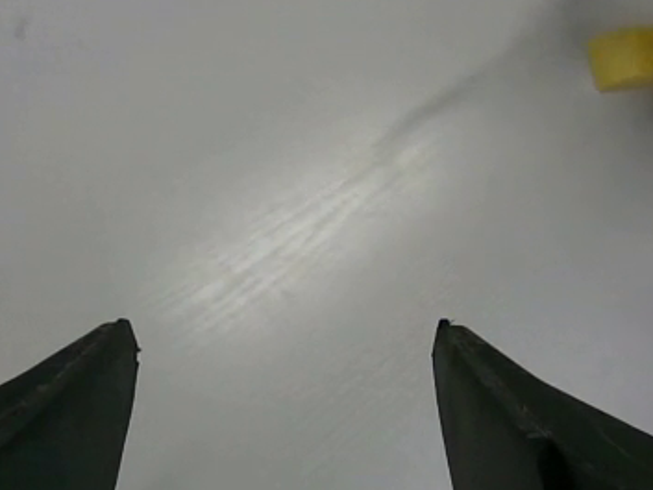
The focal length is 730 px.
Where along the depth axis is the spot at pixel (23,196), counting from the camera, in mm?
Approximately 336 mm.
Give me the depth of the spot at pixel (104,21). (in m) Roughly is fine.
Approximately 0.37 m.
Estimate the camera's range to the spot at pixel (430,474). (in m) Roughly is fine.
Approximately 0.36 m.
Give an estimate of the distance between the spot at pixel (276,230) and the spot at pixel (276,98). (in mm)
Approximately 71 mm.
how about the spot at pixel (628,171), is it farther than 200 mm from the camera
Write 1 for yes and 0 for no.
1
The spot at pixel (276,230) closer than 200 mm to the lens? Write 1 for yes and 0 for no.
0
